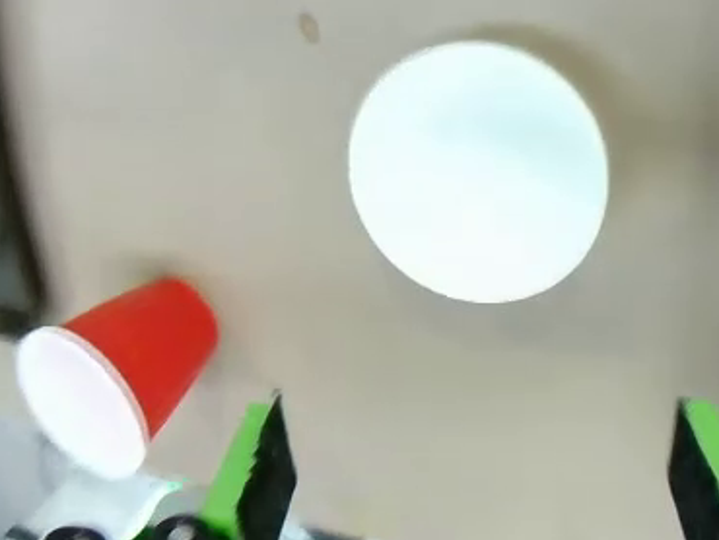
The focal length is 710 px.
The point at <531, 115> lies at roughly 27.0 centimetres from the camera.
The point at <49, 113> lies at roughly 45.6 centimetres from the camera.
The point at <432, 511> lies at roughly 45.7 centimetres from the camera.
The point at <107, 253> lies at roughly 48.4 centimetres from the camera.
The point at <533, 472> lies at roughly 40.7 centimetres from the camera.
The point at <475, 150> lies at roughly 28.6 centimetres from the camera.
